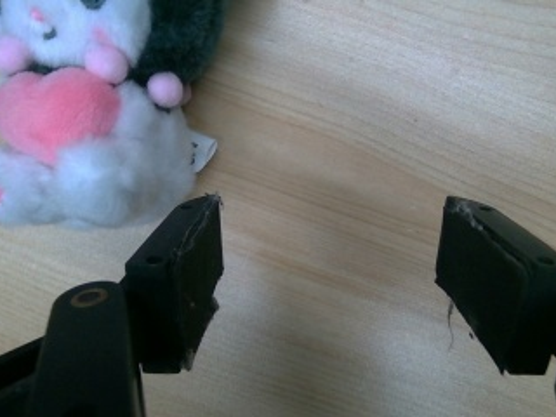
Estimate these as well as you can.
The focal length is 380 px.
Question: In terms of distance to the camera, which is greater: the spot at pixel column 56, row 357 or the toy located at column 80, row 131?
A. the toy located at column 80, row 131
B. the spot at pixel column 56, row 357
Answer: A

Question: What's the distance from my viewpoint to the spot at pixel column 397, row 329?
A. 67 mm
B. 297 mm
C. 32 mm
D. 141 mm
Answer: D

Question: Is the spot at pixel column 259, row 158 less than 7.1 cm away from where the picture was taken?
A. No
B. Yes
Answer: A

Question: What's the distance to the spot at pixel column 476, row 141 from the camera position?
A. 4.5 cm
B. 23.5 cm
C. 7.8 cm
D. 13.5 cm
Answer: D

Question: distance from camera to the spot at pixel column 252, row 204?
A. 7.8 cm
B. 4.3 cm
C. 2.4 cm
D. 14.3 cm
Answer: D

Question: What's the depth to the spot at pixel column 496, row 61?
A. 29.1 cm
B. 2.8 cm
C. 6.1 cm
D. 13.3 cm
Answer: D

